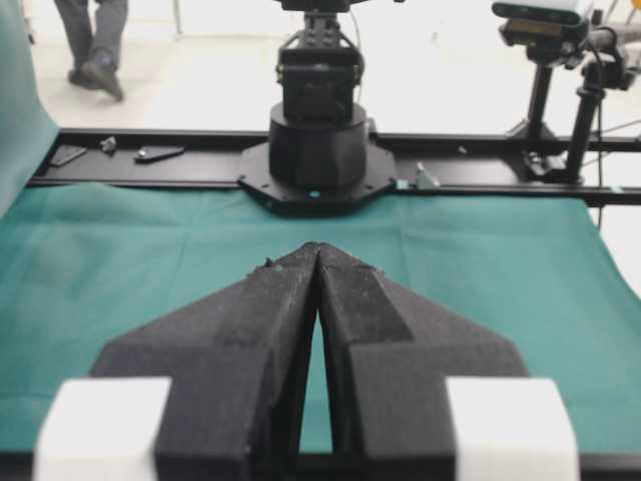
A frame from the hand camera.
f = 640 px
The distance from the camera to point (261, 381) is 60 millimeters.
Comparing point (358, 182) and point (499, 95), the more distant object is point (499, 95).
Point (39, 371) is at a depth of 471 millimeters.
Point (253, 14) appears at a camera distance of 3490 millimeters.
